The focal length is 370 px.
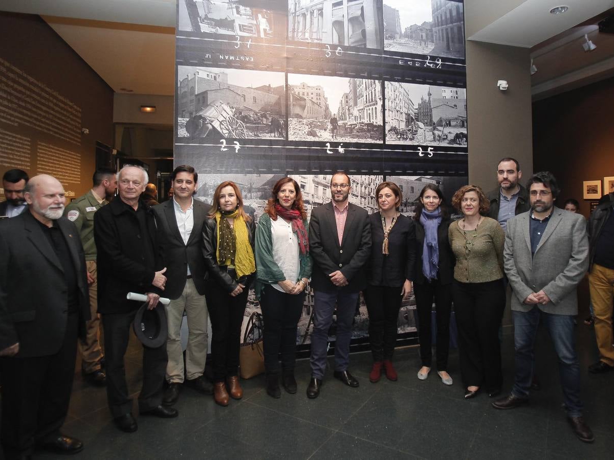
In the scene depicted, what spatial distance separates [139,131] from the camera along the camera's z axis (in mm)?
8794

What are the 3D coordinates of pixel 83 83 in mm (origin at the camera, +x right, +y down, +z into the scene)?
(-3897, -2560, 6437)

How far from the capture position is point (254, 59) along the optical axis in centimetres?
362

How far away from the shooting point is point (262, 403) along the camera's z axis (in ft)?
9.47

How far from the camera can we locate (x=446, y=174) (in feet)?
13.8

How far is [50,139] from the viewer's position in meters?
5.26

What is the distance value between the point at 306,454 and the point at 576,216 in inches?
93.8

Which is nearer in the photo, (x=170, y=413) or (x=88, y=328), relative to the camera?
(x=170, y=413)

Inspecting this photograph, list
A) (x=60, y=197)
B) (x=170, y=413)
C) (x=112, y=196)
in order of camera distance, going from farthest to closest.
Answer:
1. (x=112, y=196)
2. (x=170, y=413)
3. (x=60, y=197)

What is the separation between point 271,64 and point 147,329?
2.72 metres

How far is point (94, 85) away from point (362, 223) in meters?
6.50

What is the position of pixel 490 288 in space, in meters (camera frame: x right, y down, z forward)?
(1.43, 0.46, 2.83)

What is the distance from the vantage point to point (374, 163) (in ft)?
13.1

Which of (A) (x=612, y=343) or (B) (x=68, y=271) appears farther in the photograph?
(A) (x=612, y=343)

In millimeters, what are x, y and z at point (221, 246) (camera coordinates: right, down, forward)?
(-653, 126, 2798)

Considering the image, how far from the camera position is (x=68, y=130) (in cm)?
584

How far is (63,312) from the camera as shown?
2173 mm

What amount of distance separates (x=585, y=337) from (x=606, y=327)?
103 cm

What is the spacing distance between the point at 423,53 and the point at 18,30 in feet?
15.9

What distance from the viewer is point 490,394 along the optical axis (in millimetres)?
2925

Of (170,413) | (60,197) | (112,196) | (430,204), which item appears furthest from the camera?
(112,196)

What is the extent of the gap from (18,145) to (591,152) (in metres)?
9.74
